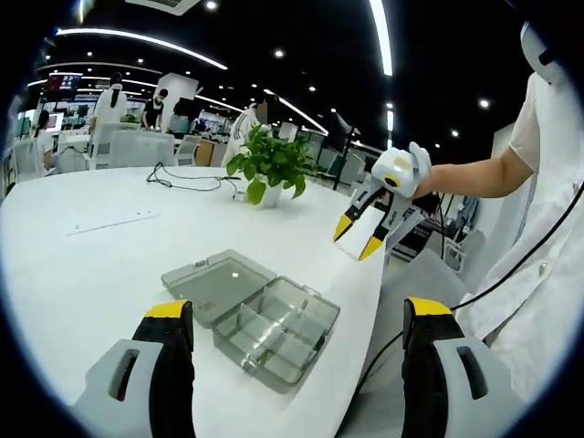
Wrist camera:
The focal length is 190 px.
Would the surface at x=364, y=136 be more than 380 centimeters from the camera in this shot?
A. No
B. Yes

B

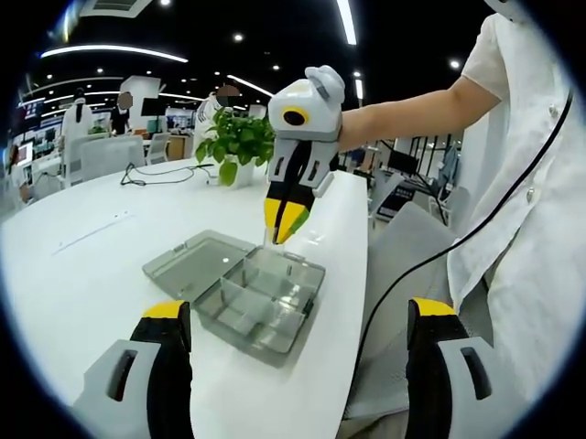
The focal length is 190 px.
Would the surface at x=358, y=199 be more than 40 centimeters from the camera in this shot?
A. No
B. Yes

B

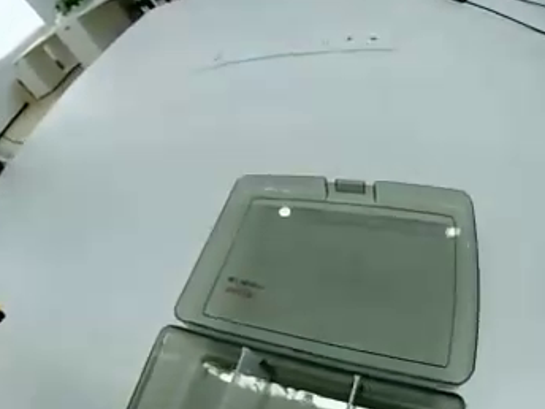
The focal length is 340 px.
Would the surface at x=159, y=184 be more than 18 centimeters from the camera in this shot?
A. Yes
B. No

A

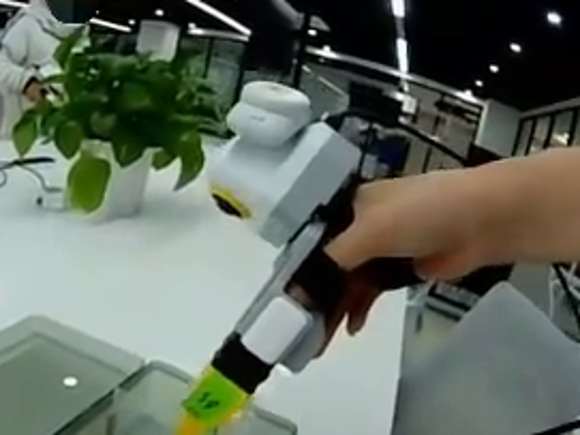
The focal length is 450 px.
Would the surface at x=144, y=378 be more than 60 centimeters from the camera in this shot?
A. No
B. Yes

A

